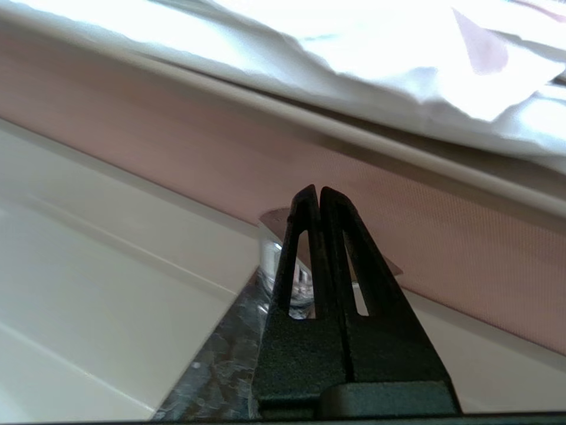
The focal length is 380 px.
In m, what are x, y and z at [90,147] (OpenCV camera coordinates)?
(-0.170, -0.057, 0.336)

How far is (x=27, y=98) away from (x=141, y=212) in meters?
0.145

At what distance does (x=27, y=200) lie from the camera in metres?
0.415

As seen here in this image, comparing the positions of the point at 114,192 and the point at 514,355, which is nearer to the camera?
the point at 514,355

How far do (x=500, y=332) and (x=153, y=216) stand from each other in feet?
0.930

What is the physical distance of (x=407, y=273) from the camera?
25.4 centimetres

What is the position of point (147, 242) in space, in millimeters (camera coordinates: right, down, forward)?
(-128, 29, 361)

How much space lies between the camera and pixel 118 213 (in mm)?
355

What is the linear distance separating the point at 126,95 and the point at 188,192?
0.280ft

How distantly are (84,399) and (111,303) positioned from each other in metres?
0.077

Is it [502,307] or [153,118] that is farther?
[153,118]

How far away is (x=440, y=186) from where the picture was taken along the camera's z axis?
20.8 cm

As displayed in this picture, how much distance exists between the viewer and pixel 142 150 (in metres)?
0.308

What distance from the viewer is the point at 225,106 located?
0.804ft

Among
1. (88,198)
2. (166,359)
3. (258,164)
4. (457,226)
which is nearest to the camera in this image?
(457,226)

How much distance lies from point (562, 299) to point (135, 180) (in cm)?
31.9

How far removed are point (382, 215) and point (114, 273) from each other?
0.259 metres

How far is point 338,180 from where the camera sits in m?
0.237

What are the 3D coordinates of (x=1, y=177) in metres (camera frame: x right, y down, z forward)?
(-0.314, -0.039, 0.425)

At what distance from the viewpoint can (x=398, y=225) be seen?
23.6 centimetres

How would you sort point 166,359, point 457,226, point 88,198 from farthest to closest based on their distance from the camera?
1. point 88,198
2. point 166,359
3. point 457,226

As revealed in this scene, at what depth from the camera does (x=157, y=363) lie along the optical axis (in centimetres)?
29.9

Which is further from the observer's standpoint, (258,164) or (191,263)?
(191,263)
